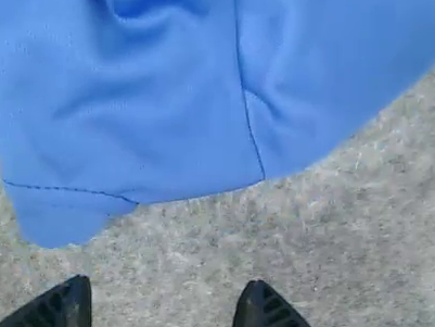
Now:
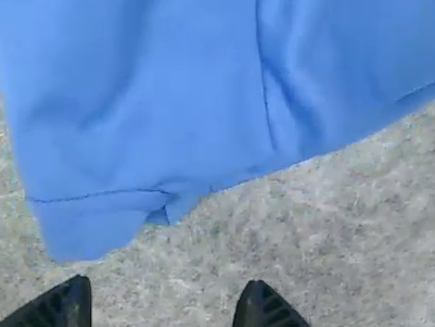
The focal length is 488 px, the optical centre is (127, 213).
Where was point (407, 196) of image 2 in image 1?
[411, 155]
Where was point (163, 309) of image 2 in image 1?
[162, 284]
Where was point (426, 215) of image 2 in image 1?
[432, 175]
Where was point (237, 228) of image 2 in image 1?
[234, 197]
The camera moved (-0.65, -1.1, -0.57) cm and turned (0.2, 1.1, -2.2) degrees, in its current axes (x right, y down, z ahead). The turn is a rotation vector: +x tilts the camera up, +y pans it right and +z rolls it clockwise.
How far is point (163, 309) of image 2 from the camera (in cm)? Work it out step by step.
In image 1: (162, 284)
Lens distortion: small
Corrected for the turn = (162, 284) rotated by (-0.2, -1.1, 2.2) degrees = (150, 287)
Shift in y = 287 - 309 = -22 px
Pixels from centre = 287 - 213 = 74 px
Depth = (focal length · move down - pixels from centre · move ahead) / shift = (488 · (-1.1) - 74 · (-0.57)) / (-22) = (-536.8 - (-42.18)) / (-22) = -494.62 / (-22) = 22.5 cm
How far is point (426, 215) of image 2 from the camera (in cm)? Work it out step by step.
In image 1: (432, 175)
Lens distortion: small
Corrected for the turn = (432, 175) rotated by (-0.2, -1.1, 2.2) degrees = (420, 189)
Shift in y = 189 - 215 = -26 px
Pixels from centre = 189 - 213 = -24 px
Depth = (focal length · move down - pixels from centre · move ahead) / shift = (488 · (-1.1) - (-24) · (-0.57)) / (-26) = (-536.8 - 13.68) / (-26) = -550.48 / (-26) = 21.2 cm
